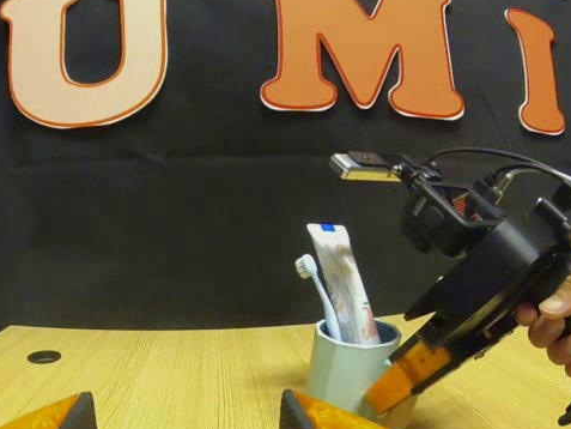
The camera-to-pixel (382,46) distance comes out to 61.5 cm.
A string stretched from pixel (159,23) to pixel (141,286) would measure 53.4 cm.
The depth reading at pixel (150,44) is 54.6 cm.
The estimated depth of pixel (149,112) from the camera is 57.0 cm.
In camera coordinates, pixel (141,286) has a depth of 65.3 cm.
